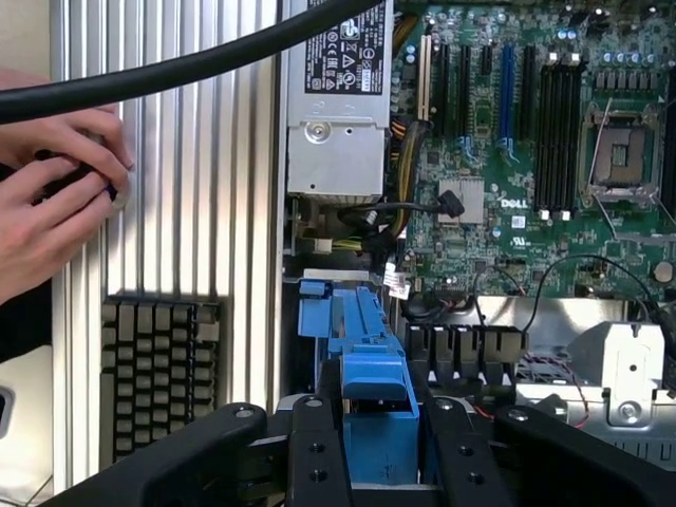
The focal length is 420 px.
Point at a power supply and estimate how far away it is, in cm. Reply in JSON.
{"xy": [336, 147], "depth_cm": 27.1}
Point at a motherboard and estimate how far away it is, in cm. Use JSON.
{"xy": [528, 228], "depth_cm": 41.8}
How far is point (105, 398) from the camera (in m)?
0.42
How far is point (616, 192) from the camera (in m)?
0.41
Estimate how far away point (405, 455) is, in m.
0.11
